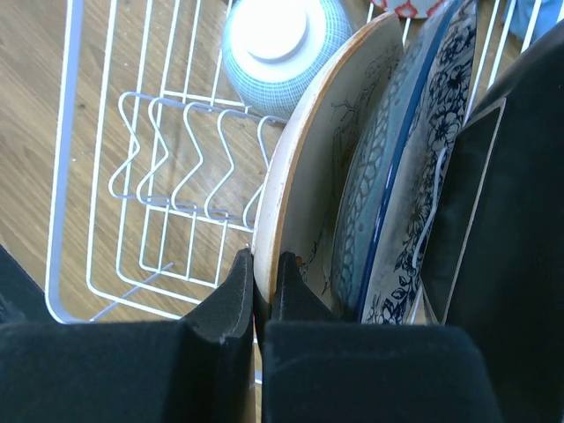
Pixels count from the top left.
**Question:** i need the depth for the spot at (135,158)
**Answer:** Close to 13.9 inches.

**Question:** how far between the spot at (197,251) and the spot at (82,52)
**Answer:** approx 9.3 inches

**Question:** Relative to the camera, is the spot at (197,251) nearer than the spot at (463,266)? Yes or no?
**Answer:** No.

